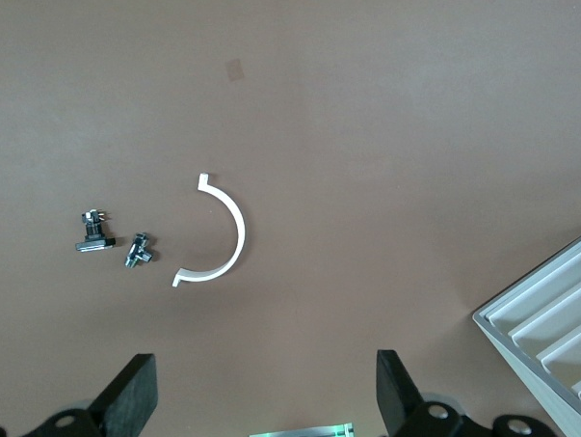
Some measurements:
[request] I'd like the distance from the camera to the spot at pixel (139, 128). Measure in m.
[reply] 0.591 m
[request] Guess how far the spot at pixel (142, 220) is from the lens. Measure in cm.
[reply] 61.9 cm
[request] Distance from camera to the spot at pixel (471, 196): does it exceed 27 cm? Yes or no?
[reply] yes
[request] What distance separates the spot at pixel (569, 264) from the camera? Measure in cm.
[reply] 58.9 cm
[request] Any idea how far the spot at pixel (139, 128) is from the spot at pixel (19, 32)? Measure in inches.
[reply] 8.8 in
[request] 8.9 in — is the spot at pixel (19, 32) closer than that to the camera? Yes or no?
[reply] no
